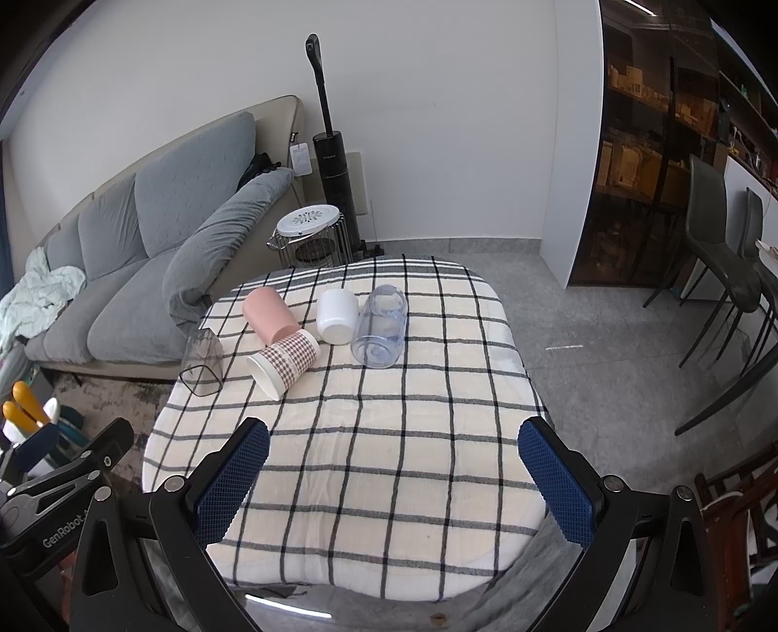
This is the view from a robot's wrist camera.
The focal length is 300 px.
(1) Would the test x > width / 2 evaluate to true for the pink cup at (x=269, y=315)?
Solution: No
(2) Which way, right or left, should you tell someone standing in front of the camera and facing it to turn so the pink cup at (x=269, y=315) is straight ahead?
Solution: Right
